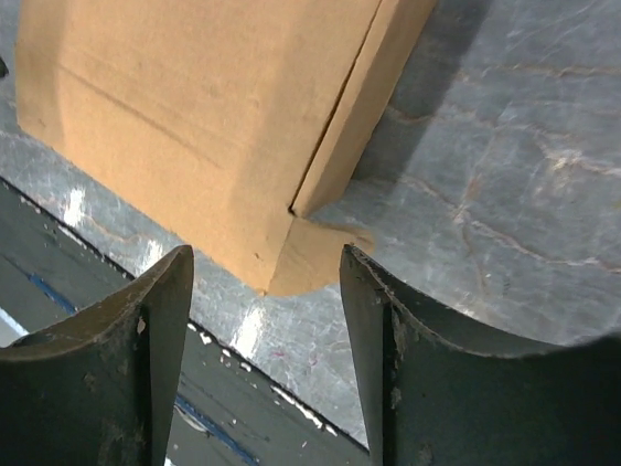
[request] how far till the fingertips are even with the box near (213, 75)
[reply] 6.5 cm.
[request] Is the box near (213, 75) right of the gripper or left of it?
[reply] Left.
